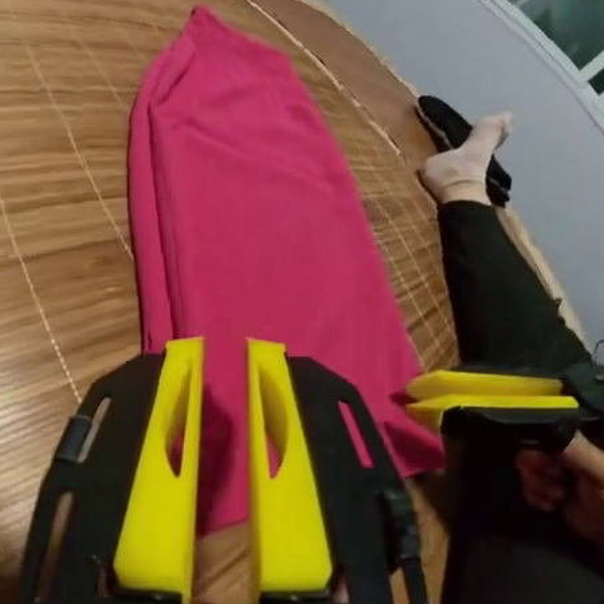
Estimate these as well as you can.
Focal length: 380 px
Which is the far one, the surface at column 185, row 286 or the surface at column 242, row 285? The surface at column 242, row 285.
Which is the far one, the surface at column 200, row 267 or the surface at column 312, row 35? The surface at column 312, row 35.
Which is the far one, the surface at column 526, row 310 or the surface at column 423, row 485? The surface at column 526, row 310.
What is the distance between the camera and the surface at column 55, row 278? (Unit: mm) 200 millimeters.
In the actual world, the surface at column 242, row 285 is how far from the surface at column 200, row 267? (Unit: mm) 37 millimeters.
